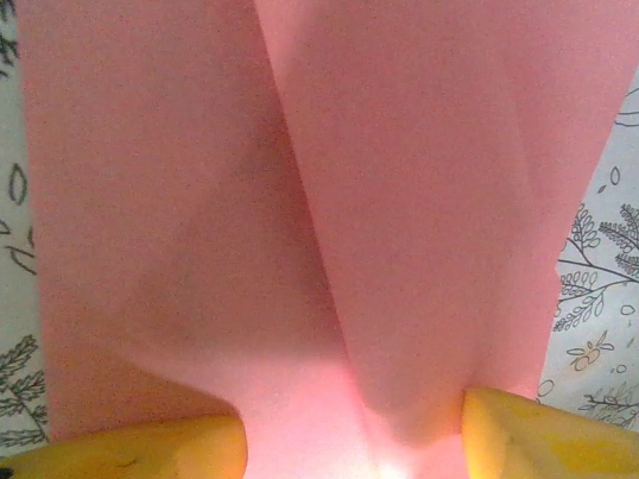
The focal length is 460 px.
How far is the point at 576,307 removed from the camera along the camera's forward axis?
0.111 meters

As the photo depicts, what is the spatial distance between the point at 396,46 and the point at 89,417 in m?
0.076

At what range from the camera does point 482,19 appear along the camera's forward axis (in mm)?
71

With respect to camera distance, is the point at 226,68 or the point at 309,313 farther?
the point at 309,313

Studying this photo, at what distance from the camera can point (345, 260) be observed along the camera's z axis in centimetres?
7.9

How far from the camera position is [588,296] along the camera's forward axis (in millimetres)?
111

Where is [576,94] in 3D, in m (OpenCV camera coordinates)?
(0.047, -0.027, 0.083)

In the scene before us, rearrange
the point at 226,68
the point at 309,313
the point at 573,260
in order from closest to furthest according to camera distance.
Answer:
the point at 226,68
the point at 309,313
the point at 573,260

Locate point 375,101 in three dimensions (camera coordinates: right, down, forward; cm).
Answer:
(0.9, -2.1, 7.0)

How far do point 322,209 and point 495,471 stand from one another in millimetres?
51

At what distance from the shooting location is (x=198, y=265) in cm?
7.2

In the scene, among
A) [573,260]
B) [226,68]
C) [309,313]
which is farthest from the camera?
[573,260]

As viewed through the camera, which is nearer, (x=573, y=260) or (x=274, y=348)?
(x=274, y=348)

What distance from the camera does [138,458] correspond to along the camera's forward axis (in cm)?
6.8

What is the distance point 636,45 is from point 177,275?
0.091 meters

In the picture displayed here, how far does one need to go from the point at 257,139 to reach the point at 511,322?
6.7 cm

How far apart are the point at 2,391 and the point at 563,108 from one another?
0.104 m

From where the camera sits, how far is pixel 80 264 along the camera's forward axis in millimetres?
65

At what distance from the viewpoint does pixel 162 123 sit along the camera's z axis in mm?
61

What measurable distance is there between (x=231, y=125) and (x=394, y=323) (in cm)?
4.7

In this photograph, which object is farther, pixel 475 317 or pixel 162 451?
pixel 475 317

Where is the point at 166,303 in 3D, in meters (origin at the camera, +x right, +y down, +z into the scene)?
(-0.024, 0.010, 0.072)

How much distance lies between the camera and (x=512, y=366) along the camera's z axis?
10.3cm
